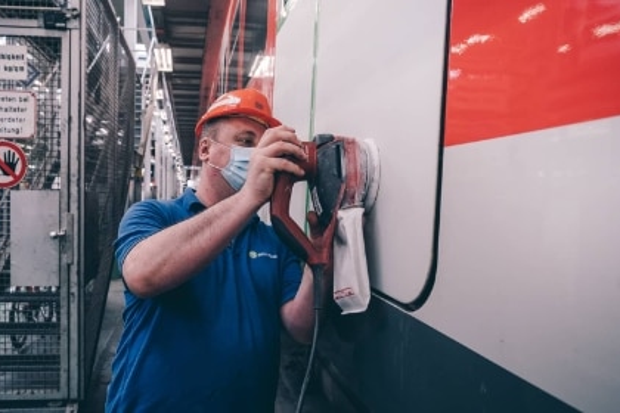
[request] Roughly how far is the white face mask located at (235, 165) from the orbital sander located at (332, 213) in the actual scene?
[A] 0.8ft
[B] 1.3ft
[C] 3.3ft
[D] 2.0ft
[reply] [B] 1.3ft
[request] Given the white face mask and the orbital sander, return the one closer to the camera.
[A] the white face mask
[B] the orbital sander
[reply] [B] the orbital sander
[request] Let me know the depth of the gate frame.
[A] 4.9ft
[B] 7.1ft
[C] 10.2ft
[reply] [C] 10.2ft
